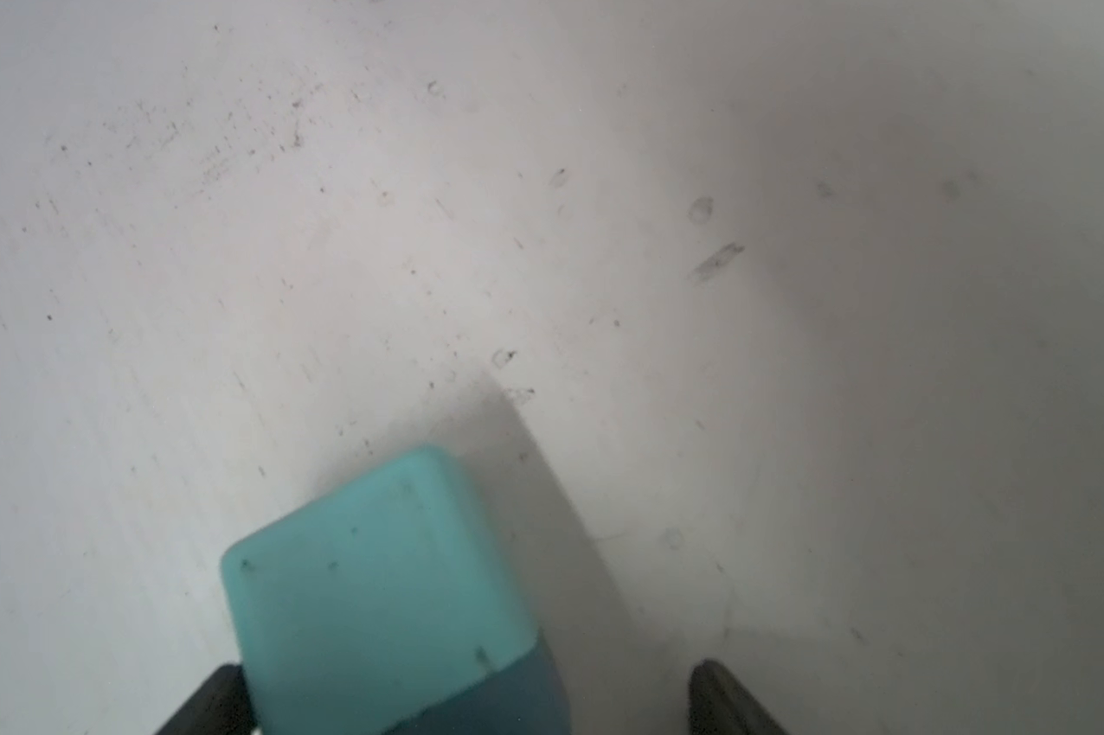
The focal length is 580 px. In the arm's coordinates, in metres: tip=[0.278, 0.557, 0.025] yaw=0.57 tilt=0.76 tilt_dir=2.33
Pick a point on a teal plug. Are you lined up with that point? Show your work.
Teal plug: at (392, 659)
Where the gripper would land if it went straight down: (462, 691)
Gap right in the picture ≈ -0.006 m
Gap up in the picture ≈ 0.007 m
Picture right, in the arm's axes = (cos(yaw), sin(yaw)) = (cos(0.57), sin(0.57)) = (0.842, 0.540)
Picture up, in the arm's axes = (-sin(yaw), cos(yaw)) = (-0.540, 0.842)
Move = gap right × picture right + gap up × picture up = -0.006 × (0.842, 0.540) + 0.007 × (-0.540, 0.842) = (-0.009, 0.003) m
Target = tip + move = (0.278, 0.557) + (-0.009, 0.003) = (0.269, 0.560) m
Length of the move = √((-0.009)² + 0.003²) = 0.009 m
Lined up (within 0.02 m)? 0.009 < 0.02, so yes
